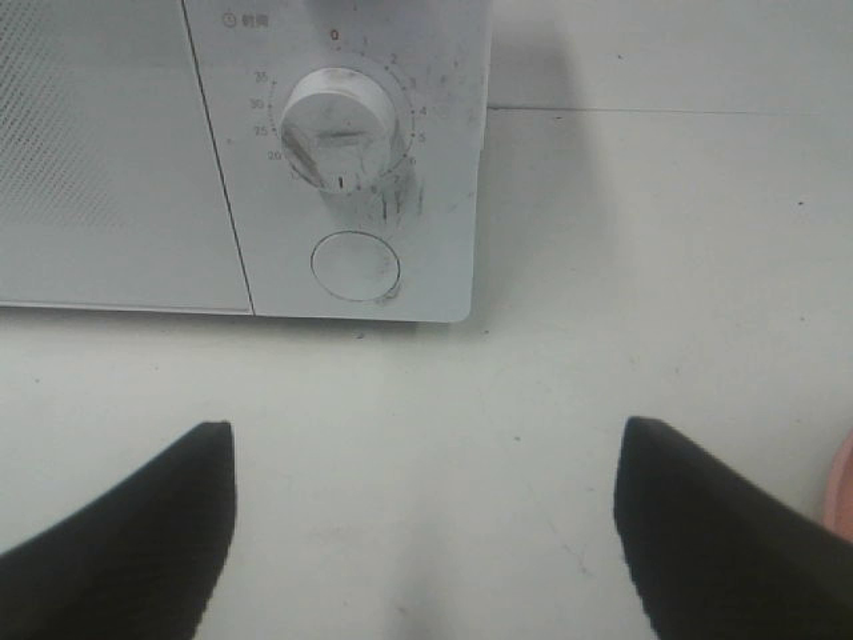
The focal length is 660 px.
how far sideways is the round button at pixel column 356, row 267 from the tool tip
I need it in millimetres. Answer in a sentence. Relative to the jaws, the side-to-side position of the round button at pixel column 356, row 267 is 25 mm to the left.
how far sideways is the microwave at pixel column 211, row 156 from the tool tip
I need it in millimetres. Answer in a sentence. Relative to the jaws, the side-to-side position of the microwave at pixel column 211, row 156 is 74 mm to the left.
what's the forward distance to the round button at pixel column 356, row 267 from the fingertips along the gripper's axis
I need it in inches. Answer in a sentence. Depth-wise, along the approach, the round button at pixel column 356, row 267 lies in front of the fingers by 5.9 in.
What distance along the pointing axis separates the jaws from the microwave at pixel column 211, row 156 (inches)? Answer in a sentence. In the pointing direction, the distance still to close between the jaws and the microwave at pixel column 211, row 156 is 5.5 in.
